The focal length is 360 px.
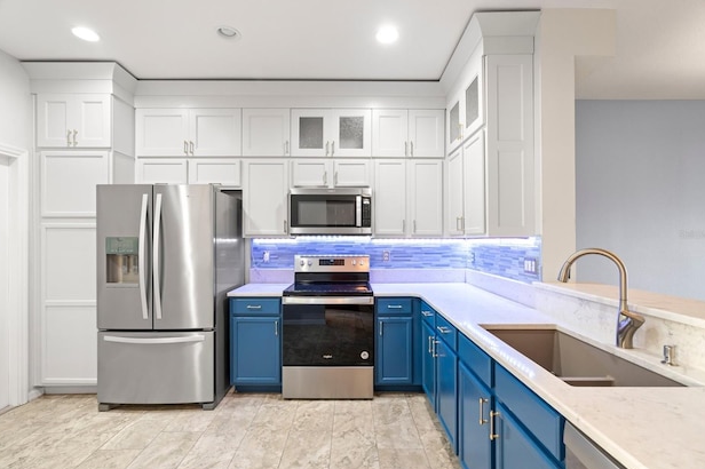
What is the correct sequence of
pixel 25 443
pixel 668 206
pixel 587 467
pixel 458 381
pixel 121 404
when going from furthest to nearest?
pixel 668 206 > pixel 121 404 > pixel 25 443 > pixel 458 381 > pixel 587 467

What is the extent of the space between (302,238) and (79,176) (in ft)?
6.62

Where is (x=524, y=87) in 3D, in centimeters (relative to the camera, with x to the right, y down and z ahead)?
(117, -100, 246)

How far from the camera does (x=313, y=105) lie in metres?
3.47

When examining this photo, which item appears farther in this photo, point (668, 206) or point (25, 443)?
point (668, 206)

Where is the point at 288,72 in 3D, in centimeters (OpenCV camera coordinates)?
(-57, -146, 327)

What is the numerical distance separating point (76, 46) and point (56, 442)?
2.92m

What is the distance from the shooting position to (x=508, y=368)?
1.38 metres

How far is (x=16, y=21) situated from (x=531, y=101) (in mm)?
3594

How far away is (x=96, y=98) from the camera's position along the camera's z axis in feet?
10.3

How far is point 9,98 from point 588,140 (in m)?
5.17

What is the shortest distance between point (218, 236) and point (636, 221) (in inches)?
156

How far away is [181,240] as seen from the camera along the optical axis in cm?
286

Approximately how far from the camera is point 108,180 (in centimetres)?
315

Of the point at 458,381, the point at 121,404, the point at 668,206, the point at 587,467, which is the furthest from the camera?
the point at 668,206

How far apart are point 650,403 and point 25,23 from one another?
400cm

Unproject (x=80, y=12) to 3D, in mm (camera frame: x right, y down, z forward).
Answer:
(-1802, -1476, 2404)

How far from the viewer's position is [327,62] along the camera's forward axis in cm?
307

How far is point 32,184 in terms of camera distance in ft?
10.2

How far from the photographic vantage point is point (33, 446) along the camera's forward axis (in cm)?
241

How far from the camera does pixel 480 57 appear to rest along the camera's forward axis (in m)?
2.52

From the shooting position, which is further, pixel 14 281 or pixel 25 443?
pixel 14 281
